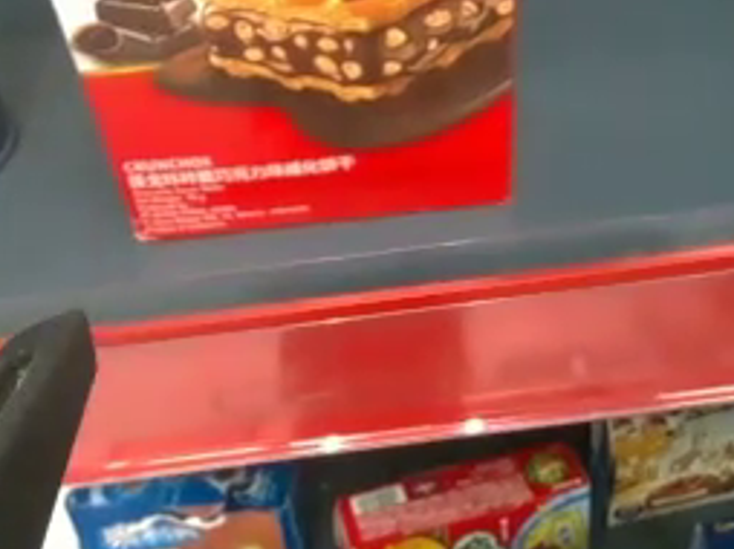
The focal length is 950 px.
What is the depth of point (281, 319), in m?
0.22
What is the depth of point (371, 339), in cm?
22.5
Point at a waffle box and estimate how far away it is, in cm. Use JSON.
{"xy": [284, 4], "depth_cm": 19.2}
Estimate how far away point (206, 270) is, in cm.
22.7
